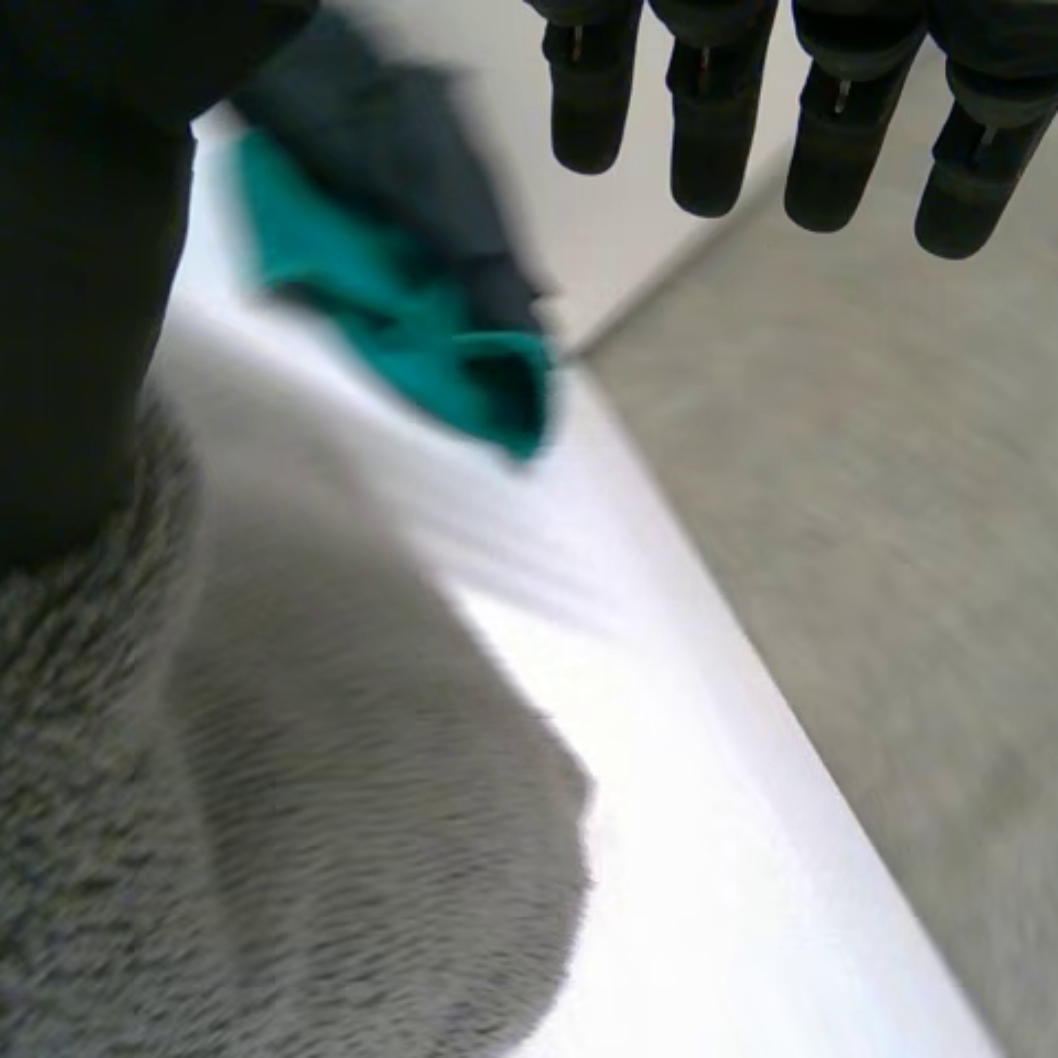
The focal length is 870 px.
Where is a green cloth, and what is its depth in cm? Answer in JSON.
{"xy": [325, 254], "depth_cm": 46.7}
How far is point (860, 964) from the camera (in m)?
0.46
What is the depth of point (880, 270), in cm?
79.3
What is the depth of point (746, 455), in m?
0.82
